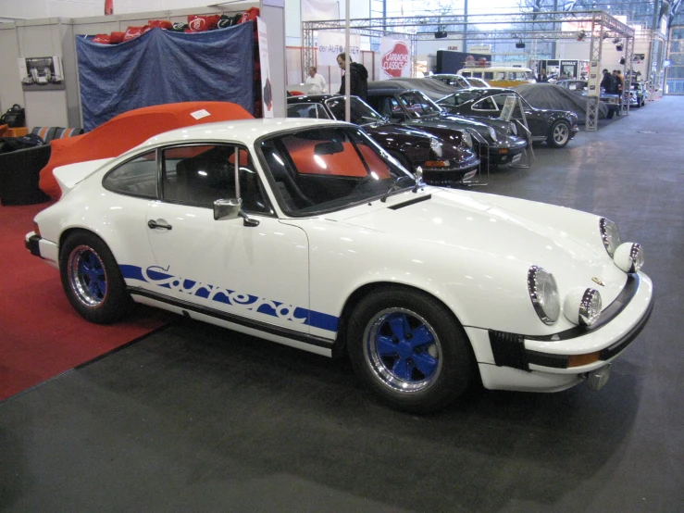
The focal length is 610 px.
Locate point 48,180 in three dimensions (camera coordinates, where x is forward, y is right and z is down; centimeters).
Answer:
(686, -330, -86)

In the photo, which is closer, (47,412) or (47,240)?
(47,412)

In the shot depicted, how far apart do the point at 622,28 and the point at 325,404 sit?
70.0 ft

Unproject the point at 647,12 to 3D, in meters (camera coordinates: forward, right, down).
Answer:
(43.00, 21.57, -17.22)

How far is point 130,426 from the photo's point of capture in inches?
116

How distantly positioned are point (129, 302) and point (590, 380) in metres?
2.88

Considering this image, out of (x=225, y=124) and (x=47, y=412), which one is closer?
(x=47, y=412)

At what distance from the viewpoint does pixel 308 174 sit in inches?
139

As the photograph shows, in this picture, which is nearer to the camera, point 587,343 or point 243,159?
point 587,343

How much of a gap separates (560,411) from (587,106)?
55.4ft

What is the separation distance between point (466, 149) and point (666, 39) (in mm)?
40433

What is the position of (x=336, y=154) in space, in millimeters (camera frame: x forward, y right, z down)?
(3807, -35, -639)

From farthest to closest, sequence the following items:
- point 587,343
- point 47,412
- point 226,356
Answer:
1. point 226,356
2. point 47,412
3. point 587,343

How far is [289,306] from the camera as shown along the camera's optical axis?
3.19 meters

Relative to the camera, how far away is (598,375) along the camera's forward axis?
2.70m

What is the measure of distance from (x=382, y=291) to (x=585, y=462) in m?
1.15

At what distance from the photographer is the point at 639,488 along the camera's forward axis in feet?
8.05

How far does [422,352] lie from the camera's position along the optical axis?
2.91 m

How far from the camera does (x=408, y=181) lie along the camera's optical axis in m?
3.88

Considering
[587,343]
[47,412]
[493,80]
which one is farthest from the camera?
[493,80]

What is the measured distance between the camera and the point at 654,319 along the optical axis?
165 inches

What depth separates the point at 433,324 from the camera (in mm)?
2768

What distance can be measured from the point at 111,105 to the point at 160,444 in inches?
309
